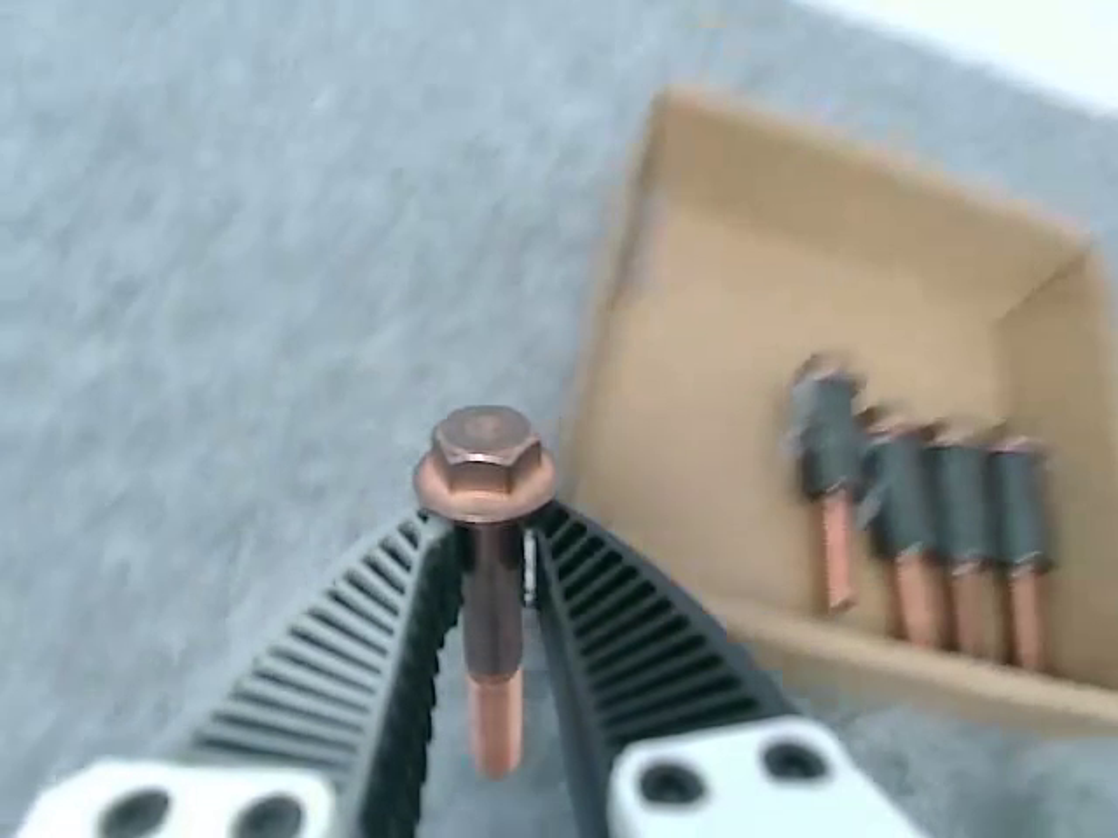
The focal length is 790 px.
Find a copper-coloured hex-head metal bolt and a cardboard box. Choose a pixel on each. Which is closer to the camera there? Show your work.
Copper-coloured hex-head metal bolt: pixel (825, 384), depth ≈ 22.8 cm
Cardboard box: pixel (774, 243), depth ≈ 26.7 cm
Comparison: 22.8 < 26.7
Answer: copper-coloured hex-head metal bolt
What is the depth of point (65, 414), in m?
0.195
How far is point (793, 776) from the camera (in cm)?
7.5
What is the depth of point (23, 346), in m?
0.200
